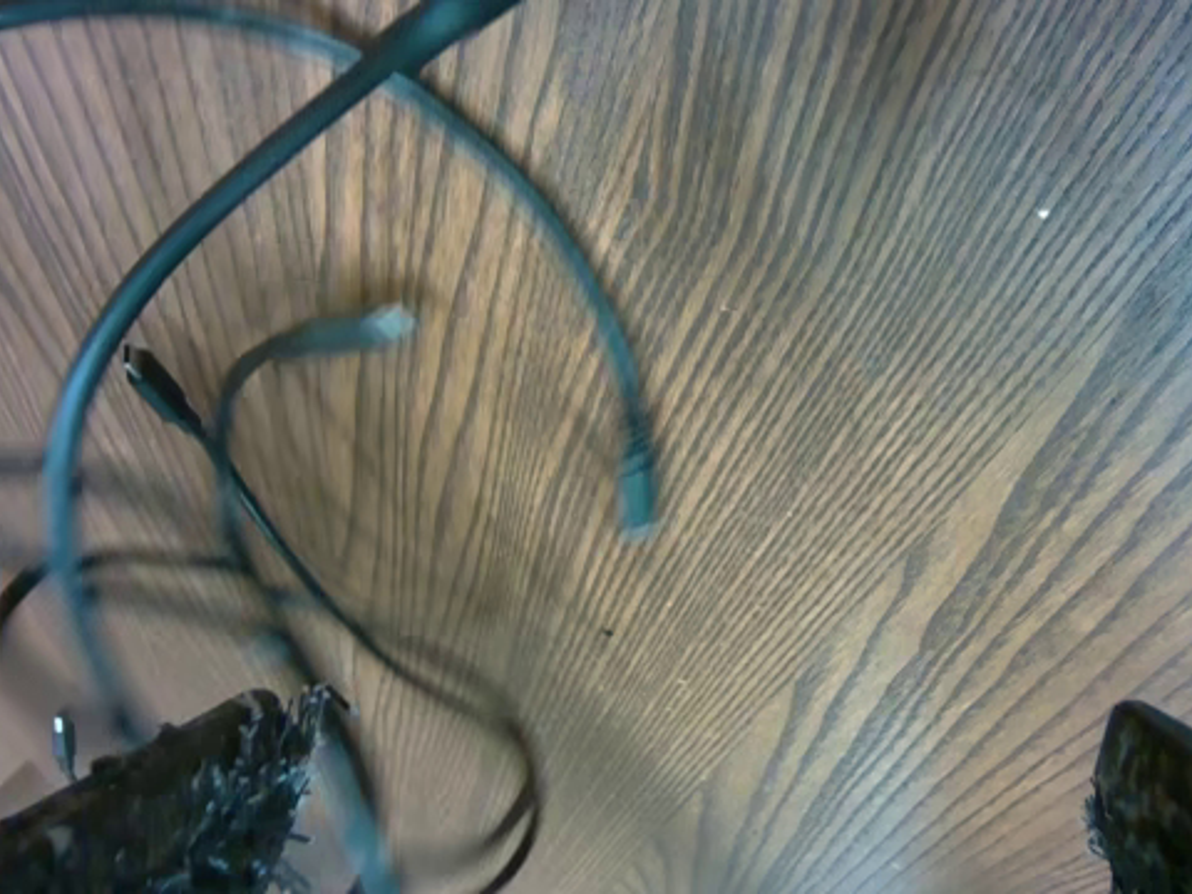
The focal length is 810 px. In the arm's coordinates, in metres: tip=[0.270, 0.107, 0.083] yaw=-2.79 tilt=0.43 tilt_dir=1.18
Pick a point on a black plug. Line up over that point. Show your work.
Black plug: at (152, 381)
Where the gripper would land: (853, 317)
Error right in the image ≈ -0.214 m
Error up in the image ≈ -0.067 m
Image right, in the arm's axes = (cos(yaw), sin(yaw)) = (cos(-2.79), sin(-2.79)) = (-0.939, -0.344)
Image up, in the arm's axes = (-sin(yaw), cos(yaw)) = (0.344, -0.939)
Move = error right × image right + error up × image up = -0.214 × (-0.939, -0.344) + (-0.067) × (0.344, -0.939) = (0.178, 0.137) m
Goal = tip + move = (0.270, 0.107) + (0.178, 0.137) = (0.448, 0.244) m
Distance to move = √(0.178² + 0.137²) = 0.225 m
Lined up before the move (within 0.02 m)? 0.225 ≥ 0.02, so no
